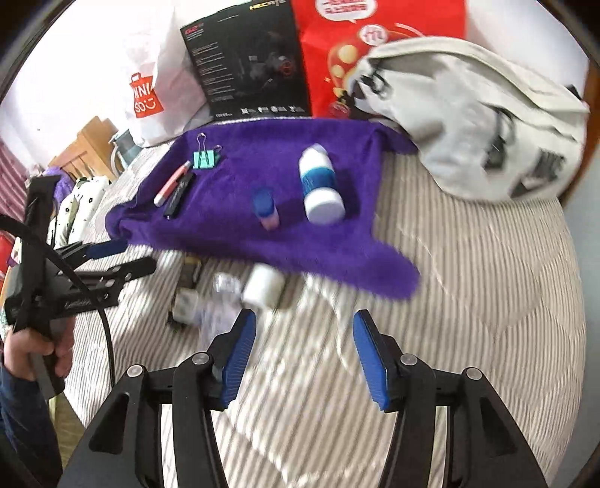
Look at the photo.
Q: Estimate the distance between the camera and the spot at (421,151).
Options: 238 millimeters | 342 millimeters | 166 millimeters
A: 238 millimeters
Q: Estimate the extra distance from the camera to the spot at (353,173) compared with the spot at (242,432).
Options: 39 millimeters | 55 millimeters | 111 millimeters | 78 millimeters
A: 111 millimeters
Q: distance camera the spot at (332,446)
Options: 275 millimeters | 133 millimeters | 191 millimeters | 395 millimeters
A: 133 millimeters
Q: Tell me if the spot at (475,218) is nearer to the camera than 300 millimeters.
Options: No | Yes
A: Yes
